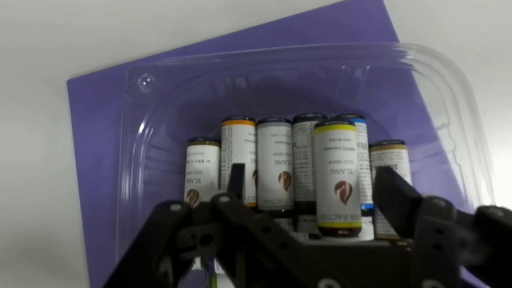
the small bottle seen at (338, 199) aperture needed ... 22mm
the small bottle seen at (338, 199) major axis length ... 63mm
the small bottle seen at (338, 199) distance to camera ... 157mm
